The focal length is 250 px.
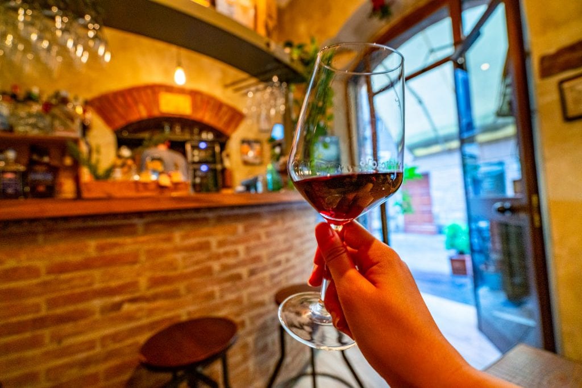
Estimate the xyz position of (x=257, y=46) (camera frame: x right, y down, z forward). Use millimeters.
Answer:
(-260, -1135, 1910)

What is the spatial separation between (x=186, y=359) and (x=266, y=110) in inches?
82.3

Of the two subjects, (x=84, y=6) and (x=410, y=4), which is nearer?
(x=84, y=6)

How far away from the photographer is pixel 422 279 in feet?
11.6

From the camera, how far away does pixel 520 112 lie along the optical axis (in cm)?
142

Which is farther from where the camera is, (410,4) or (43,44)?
(410,4)

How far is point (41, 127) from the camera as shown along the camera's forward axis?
2.38m

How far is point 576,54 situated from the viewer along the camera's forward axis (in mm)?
1264

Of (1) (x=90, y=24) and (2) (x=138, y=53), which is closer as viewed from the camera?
(1) (x=90, y=24)

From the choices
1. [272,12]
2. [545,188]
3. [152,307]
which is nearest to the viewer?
[152,307]

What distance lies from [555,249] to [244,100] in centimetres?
355

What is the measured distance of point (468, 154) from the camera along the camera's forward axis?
2.13 metres

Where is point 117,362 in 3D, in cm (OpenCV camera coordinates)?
(-72, 71, 104)

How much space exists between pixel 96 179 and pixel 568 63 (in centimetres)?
244

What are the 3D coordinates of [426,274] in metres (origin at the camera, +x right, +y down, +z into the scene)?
(2.06, 1.22, 3.79)

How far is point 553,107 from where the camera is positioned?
1352 millimetres

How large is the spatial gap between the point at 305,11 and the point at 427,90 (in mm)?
2782

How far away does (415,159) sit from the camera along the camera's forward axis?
6.40m

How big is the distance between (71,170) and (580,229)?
13.8ft

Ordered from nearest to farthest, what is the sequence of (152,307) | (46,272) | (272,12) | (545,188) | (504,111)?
(46,272) < (152,307) < (545,188) < (504,111) < (272,12)

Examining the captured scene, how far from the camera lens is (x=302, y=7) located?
10.8 feet

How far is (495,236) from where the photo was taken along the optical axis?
1.90 metres

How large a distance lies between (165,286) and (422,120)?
6052 mm
